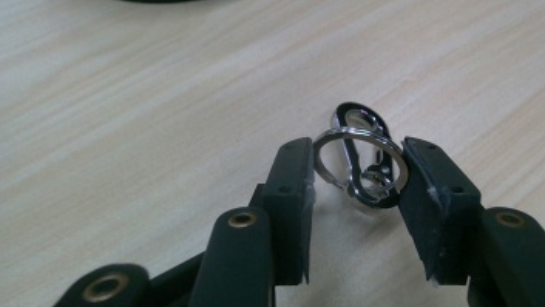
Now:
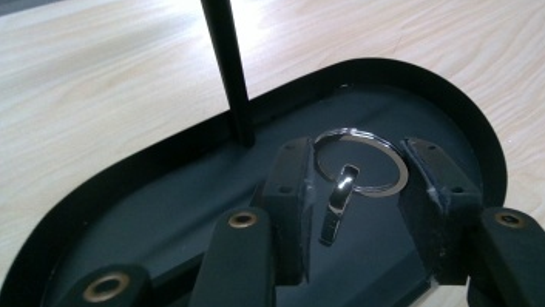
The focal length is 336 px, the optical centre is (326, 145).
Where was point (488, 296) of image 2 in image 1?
on the gripper
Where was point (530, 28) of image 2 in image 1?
out of view
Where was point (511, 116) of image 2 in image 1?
out of view
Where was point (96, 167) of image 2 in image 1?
out of view
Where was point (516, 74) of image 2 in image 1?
out of view
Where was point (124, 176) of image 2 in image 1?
out of view
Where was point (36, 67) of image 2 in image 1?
out of view
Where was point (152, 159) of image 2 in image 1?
out of view
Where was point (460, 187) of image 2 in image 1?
on the gripper
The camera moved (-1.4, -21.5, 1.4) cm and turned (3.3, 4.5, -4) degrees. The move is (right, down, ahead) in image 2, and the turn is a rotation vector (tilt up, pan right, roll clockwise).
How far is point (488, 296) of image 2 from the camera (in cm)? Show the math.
Match in image 1: it moves with the camera, so can't triangulate
Depth by eye ≈ 6.7 cm
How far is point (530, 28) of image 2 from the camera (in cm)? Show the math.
Match in image 1: out of view, so can't triangulate
Depth by eye ≈ 34.1 cm
